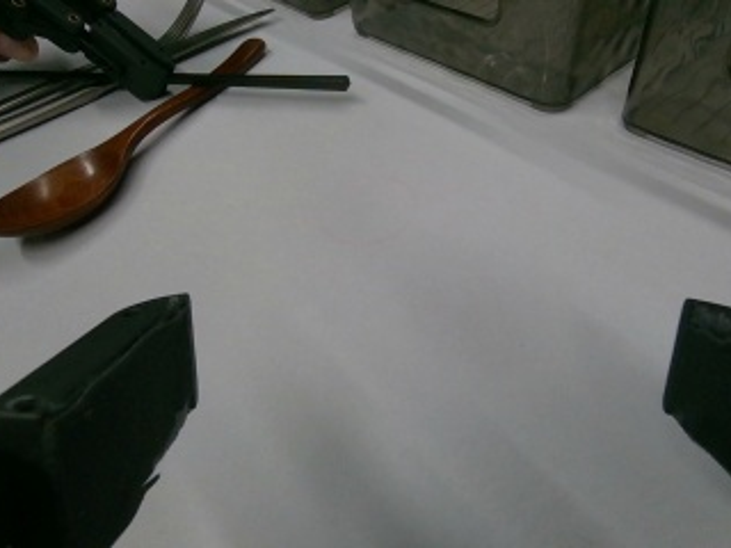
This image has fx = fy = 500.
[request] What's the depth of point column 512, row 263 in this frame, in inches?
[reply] ~6.6 inches
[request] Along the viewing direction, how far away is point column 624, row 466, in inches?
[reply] ~4.7 inches
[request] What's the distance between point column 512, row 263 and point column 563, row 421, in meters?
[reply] ~0.057 meters
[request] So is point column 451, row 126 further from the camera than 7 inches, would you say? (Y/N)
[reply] Y
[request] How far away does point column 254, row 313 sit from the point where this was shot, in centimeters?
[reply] ~17.1 centimeters
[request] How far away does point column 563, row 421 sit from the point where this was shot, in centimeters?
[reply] ~13.0 centimeters
